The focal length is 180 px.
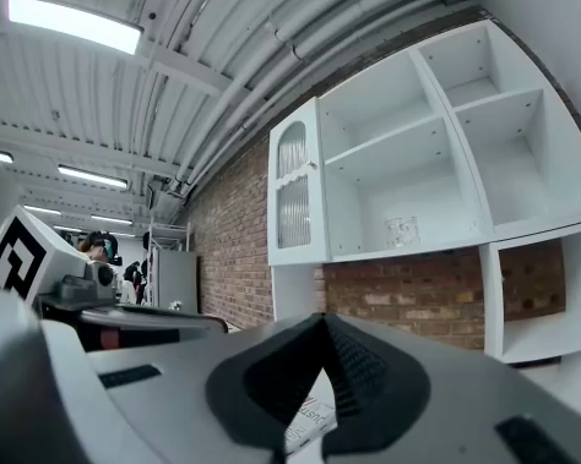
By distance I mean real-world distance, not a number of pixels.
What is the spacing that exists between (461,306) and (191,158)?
8.832 ft

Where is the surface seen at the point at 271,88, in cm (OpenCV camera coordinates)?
(-18.9, -112.9, 125.4)

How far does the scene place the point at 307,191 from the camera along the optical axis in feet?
2.047

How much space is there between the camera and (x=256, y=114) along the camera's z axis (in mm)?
1466

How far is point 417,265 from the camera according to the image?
1.966 ft

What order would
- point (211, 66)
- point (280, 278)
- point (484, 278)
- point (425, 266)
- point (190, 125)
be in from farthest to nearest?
1. point (190, 125)
2. point (211, 66)
3. point (280, 278)
4. point (425, 266)
5. point (484, 278)

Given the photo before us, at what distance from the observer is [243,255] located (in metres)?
1.617

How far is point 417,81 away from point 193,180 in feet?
9.387

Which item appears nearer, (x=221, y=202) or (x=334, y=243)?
(x=334, y=243)

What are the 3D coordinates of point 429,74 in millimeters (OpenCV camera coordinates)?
(379, -458, 331)

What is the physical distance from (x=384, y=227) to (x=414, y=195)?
0.551ft

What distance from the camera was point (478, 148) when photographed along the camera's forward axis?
38.3 centimetres

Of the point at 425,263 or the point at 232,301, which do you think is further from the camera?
the point at 232,301

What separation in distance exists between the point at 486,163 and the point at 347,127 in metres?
0.612

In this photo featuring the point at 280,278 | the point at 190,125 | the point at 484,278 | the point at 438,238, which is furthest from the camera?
the point at 190,125

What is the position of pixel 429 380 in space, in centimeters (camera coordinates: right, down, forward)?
(3.7, 4.3, 3.5)

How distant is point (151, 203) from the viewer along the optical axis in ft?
12.118

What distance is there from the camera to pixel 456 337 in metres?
0.455

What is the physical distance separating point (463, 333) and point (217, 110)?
6.951ft

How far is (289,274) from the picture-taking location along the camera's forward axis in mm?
793

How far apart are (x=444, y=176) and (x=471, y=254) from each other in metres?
0.291

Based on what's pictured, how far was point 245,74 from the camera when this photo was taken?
106.7cm

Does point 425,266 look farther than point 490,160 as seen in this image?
Yes
